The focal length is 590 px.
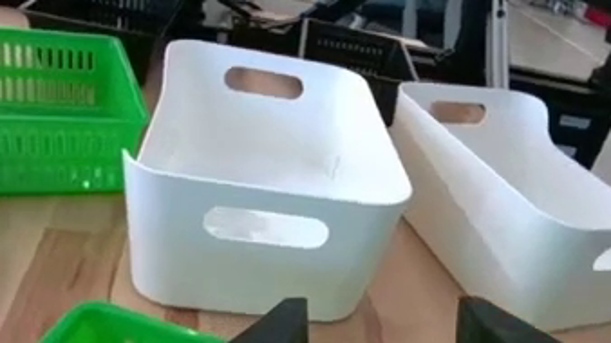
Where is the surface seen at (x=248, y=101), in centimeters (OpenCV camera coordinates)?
(-4.1, -5.0, 43.8)

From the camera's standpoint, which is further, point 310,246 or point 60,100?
point 60,100

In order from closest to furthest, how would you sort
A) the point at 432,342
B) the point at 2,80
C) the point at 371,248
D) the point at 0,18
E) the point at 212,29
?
the point at 371,248 → the point at 432,342 → the point at 2,80 → the point at 0,18 → the point at 212,29

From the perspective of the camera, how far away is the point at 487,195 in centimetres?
32.9

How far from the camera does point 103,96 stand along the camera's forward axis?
474mm

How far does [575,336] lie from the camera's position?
0.34 m

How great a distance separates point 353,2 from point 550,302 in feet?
1.52

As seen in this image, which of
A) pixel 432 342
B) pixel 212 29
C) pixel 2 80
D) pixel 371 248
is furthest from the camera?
pixel 212 29

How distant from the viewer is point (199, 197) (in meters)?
0.26

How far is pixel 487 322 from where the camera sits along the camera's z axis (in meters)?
0.09

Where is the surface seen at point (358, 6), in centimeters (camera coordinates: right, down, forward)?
(6.3, -19.1, 69.7)

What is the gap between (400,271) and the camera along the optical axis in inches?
14.32

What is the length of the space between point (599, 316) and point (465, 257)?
92mm

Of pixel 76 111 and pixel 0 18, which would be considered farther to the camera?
pixel 0 18

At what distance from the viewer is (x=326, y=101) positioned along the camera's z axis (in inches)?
17.20

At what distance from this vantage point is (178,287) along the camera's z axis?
0.29 m

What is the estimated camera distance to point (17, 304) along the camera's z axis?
0.918 feet

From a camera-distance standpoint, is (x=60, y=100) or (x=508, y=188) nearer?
(x=508, y=188)

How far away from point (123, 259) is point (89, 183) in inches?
2.60

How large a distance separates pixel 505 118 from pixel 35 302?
37.6 centimetres

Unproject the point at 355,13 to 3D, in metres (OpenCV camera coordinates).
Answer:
(0.062, -0.191, 0.732)

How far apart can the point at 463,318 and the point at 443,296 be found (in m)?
0.26

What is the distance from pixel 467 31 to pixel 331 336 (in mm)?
531
